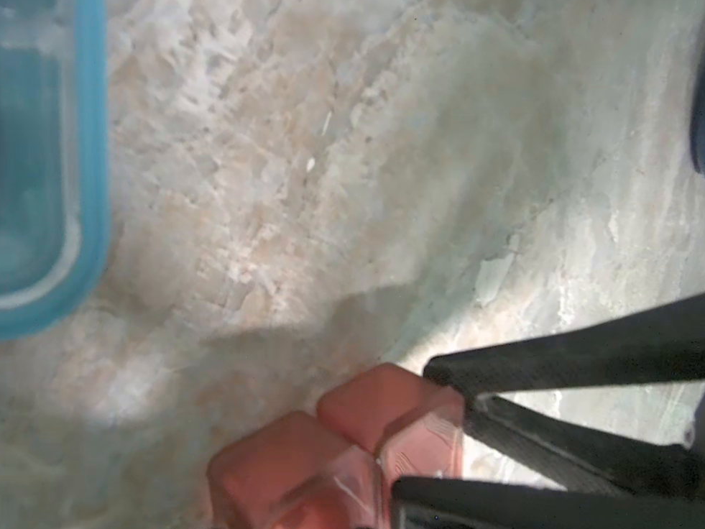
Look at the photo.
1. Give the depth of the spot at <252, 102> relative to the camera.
About 0.089 meters.
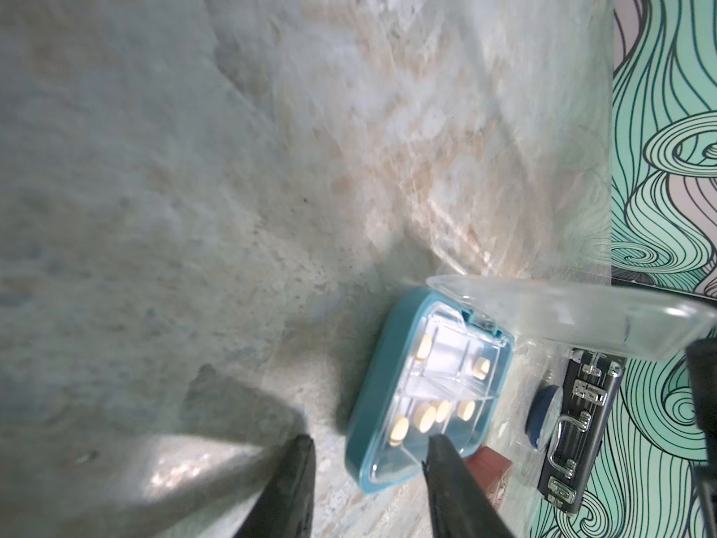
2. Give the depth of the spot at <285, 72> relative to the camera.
About 0.074 meters.
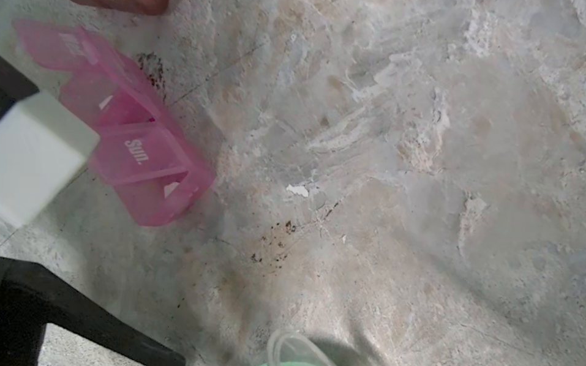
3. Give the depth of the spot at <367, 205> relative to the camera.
About 0.189 meters.
